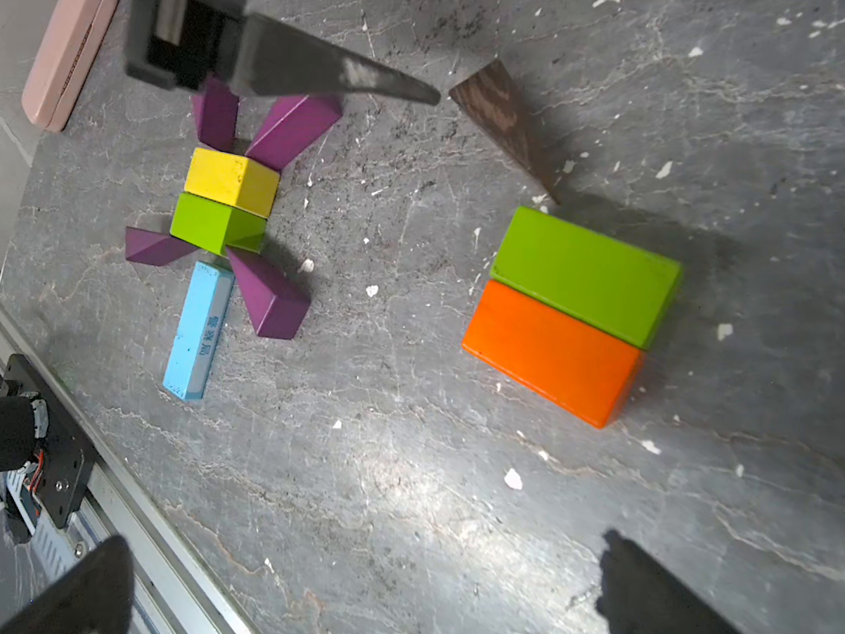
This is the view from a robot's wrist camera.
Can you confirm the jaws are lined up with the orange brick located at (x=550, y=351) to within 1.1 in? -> no
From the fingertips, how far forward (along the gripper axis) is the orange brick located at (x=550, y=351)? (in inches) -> 3.3 in in the pointing direction.
